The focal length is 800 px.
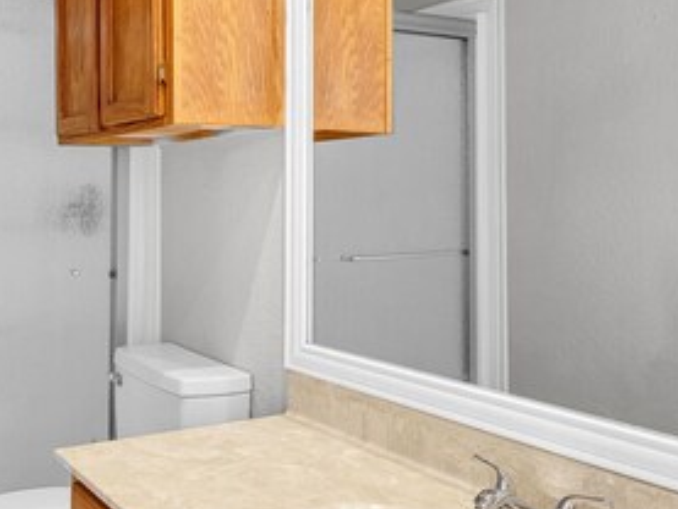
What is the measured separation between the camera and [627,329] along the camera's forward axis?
47.4 inches

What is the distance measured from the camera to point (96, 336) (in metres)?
2.48

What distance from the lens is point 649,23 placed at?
44.4 inches

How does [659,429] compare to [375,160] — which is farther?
[375,160]

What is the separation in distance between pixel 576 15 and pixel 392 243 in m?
0.55

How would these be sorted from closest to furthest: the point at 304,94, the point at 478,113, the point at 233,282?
the point at 478,113
the point at 304,94
the point at 233,282

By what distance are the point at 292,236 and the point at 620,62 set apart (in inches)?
31.9

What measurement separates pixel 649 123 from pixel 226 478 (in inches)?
32.8

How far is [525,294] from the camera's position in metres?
1.34

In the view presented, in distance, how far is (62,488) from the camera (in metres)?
2.24

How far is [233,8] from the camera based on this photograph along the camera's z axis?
1654 millimetres

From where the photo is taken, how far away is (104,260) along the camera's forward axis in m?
2.47

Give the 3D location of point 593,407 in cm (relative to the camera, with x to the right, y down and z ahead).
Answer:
(34, 21, 124)

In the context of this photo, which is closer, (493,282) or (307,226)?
(493,282)

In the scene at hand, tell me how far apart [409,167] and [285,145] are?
35cm

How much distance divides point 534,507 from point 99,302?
5.20ft

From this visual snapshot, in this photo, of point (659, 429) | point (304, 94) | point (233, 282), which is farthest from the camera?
point (233, 282)

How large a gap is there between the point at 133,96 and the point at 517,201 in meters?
0.85

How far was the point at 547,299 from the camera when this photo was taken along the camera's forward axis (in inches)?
51.6

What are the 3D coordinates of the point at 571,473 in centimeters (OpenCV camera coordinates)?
(31, 30, 124)

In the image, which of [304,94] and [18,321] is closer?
[304,94]

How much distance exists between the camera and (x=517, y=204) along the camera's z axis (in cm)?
134

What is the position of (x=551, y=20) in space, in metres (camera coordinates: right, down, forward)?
(0.31, -0.35, 1.26)
